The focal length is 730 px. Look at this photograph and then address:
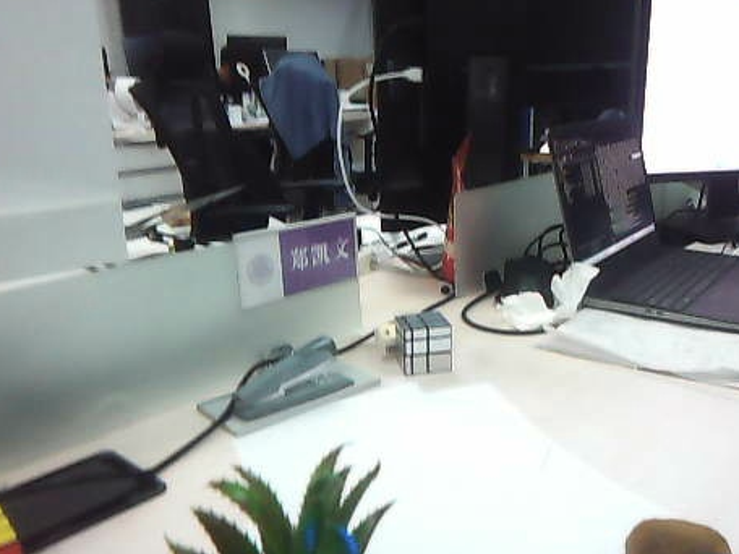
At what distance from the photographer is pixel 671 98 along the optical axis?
4.360ft

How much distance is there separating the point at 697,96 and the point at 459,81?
0.467 m

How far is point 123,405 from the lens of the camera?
787 millimetres

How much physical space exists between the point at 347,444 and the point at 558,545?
0.788 feet

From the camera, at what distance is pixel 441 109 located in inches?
49.66

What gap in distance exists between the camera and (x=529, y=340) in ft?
3.112

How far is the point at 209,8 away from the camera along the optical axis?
6147 millimetres

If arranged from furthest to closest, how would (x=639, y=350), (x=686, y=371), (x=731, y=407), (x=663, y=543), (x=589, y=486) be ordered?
(x=639, y=350) > (x=686, y=371) > (x=731, y=407) > (x=589, y=486) > (x=663, y=543)

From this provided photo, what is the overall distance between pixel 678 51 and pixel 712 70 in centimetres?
9.0

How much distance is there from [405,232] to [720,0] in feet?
2.342

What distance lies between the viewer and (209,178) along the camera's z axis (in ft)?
8.265

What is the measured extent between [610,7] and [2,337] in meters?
1.310

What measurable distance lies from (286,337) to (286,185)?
6.233 ft

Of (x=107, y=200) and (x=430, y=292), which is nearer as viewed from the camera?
(x=107, y=200)

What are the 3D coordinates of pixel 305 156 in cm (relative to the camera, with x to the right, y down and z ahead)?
(-30.2, -57.5, 356.7)

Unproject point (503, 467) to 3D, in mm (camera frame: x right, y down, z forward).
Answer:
(120, 172, 651)

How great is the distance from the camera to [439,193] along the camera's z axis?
1.286 metres

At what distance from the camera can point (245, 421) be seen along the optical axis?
30.23 inches

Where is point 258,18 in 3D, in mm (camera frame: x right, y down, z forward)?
(-884, -2084, 6132)

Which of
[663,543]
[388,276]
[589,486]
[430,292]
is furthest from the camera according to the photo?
[388,276]

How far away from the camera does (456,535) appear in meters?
0.561

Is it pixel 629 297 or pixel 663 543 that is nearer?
pixel 663 543
